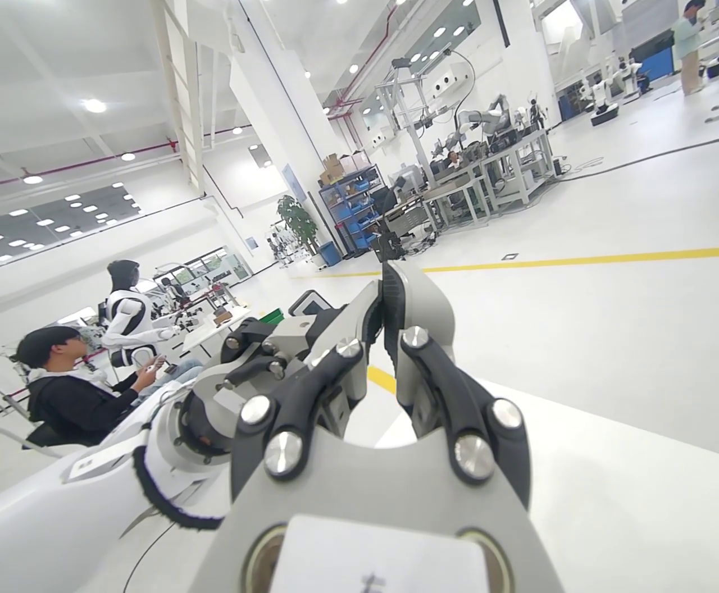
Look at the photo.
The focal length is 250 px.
closer: the spot at pixel (x=506, y=406) or the spot at pixel (x=672, y=199) = spot at pixel (x=506, y=406)
the spot at pixel (x=158, y=165) depth value (cm) = 674
measured distance the spot at pixel (x=158, y=165) to the spot at pixel (x=652, y=313) (cm) = 970
lens-to-spot at pixel (x=313, y=465) distance (cm) = 6
direct distance the spot at pixel (x=672, y=199)–the spot at pixel (x=578, y=459) (cm) = 274
distance from camera to the spot at pixel (x=652, y=313) (cm) = 120
